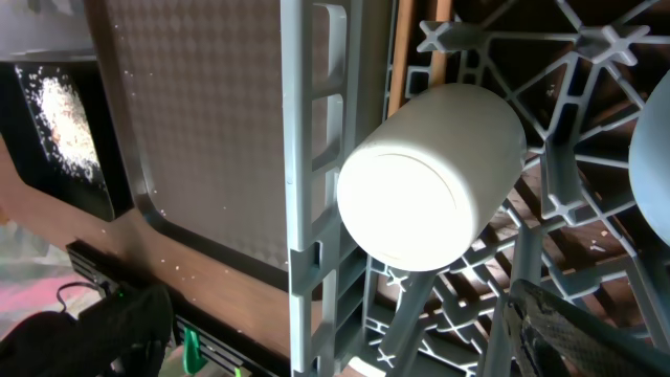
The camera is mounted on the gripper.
range to the white cup at (431,172) - 0.116 m
L/R of the white cup at (431,172) w.r.t. gripper - right
the white cup at (431,172) height off gripper centerline, wrist view - 0.027 m up
